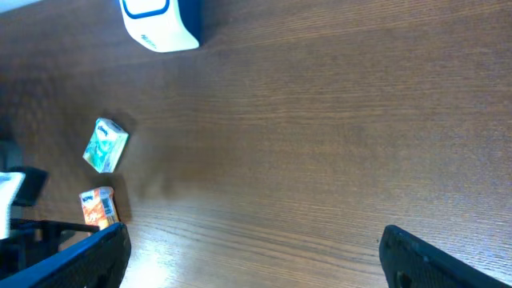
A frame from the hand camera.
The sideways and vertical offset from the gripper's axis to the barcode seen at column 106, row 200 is 9 inches to the left and 7 inches down.
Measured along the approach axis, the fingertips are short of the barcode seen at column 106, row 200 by 11 inches.
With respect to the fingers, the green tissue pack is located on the left.
